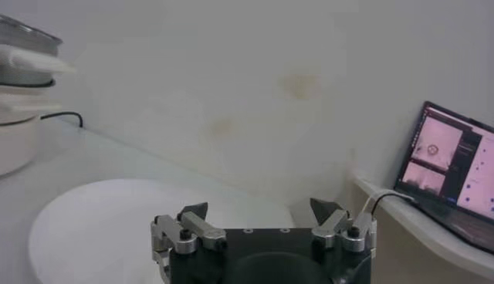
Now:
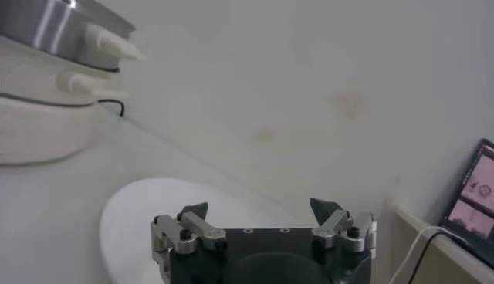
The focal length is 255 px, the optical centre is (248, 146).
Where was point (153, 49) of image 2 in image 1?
[101, 57]
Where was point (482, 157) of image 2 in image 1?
[427, 118]
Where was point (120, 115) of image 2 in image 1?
[80, 125]
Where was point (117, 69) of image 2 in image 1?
[51, 83]
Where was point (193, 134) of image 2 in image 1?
[153, 134]
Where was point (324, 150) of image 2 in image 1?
[279, 132]
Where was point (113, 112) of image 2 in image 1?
[71, 123]
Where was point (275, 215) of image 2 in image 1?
[238, 200]
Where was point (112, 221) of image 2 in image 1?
[49, 224]
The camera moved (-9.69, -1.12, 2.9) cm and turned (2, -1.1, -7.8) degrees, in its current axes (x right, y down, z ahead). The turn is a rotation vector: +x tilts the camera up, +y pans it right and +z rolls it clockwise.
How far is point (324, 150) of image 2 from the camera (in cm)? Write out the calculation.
Match in image 1: (279, 132)
Lens distortion: small
Without the rotation = (279, 132) rotated by (-2, 1.1, 7.8) degrees = (285, 146)
Shift in x = 285 - 324 = -39 px
Pixels from centre = 285 - 248 = 37 px
Depth = (focal length * move right - pixels from centre * move ahead) / shift = (255 * (-9.69) - 37 * 2.9) / (-39) = (-2470.95 - 107.3) / (-39) = -2578.25 / (-39) = 66.1 cm
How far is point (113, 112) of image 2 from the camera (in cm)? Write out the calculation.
Match in image 1: (71, 123)
Lens distortion: small
Without the rotation = (71, 123) rotated by (-2, 1.1, 7.8) degrees = (83, 109)
Shift in x = 83 - 113 = -30 px
Pixels from centre = 83 - 248 = -165 px
Depth = (focal length * move right - pixels from centre * move ahead) / shift = (255 * (-9.69) - (-165) * 2.9) / (-30) = (-2470.95 - (-478.5)) / (-30) = -1992.45 / (-30) = 66.4 cm
